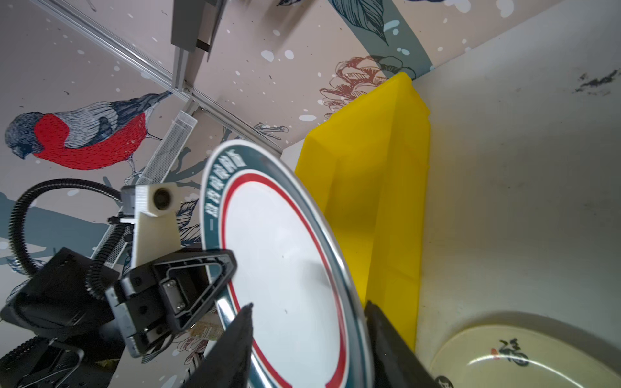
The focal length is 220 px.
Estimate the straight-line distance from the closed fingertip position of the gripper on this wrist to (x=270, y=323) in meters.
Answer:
0.081

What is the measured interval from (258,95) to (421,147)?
21.01 inches

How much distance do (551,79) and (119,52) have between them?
0.977 m

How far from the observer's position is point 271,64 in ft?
1.840

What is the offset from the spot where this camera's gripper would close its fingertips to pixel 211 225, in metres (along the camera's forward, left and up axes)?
(0.102, 0.087, 0.021)

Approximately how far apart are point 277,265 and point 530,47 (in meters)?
0.403

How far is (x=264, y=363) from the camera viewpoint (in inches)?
6.54

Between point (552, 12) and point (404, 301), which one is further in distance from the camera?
point (552, 12)

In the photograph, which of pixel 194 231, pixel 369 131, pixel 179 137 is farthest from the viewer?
pixel 194 231

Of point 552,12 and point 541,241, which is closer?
point 541,241

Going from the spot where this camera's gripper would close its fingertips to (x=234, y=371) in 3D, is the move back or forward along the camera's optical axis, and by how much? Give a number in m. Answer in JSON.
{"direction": "back", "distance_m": 0.023}

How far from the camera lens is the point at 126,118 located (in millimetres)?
674

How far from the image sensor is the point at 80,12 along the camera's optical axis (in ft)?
1.995

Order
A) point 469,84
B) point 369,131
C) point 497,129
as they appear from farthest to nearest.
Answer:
1. point 369,131
2. point 469,84
3. point 497,129

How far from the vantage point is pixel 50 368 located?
0.215 meters

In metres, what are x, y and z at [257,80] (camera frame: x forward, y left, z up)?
(0.627, 0.150, 0.297)

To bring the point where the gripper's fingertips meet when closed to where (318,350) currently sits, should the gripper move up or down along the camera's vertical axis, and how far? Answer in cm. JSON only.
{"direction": "down", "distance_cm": 3.2}

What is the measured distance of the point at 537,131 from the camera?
9.40 inches

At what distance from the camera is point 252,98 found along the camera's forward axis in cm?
70.1

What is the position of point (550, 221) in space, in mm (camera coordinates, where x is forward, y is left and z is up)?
(201, -223, -27)

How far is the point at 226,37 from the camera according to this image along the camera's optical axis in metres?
0.533

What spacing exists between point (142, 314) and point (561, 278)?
0.356m

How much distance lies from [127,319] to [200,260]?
0.069 m

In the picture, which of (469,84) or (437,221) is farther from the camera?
(469,84)

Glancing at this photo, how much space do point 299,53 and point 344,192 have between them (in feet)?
1.059

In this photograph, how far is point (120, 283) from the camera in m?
0.187

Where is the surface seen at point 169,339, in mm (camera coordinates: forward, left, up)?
(207, 133, -132)
